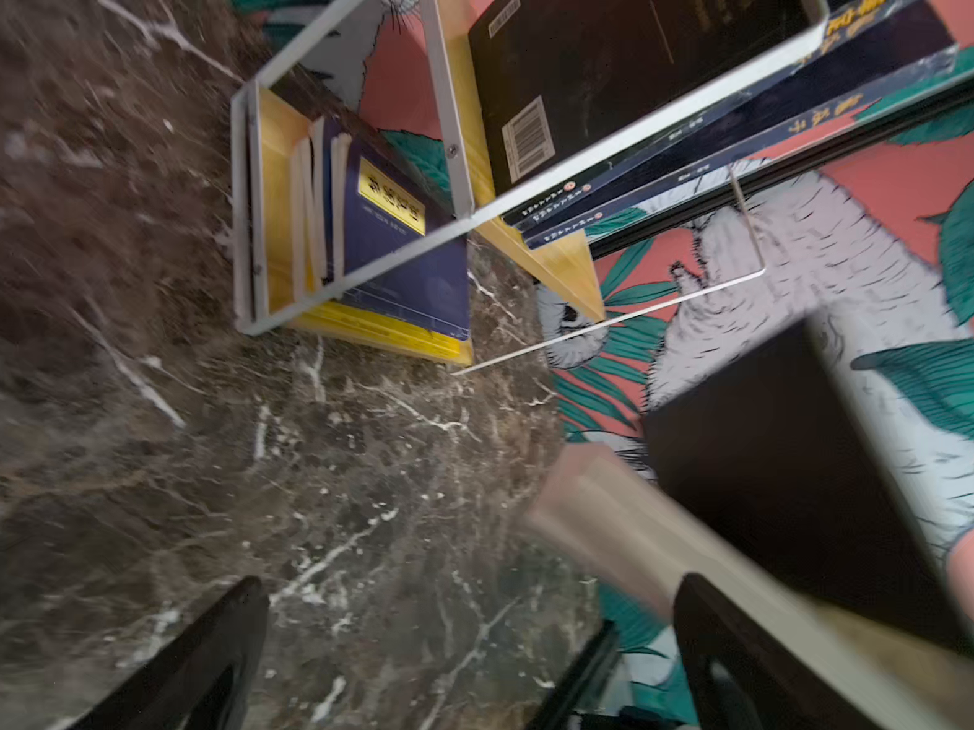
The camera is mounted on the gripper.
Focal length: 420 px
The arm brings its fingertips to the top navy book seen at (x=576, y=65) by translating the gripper 2 in to the right, 5 in up and 8 in forward.
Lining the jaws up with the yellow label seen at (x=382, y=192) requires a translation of 3 in to the left and 2 in up.
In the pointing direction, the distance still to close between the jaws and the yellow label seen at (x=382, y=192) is 13 in.
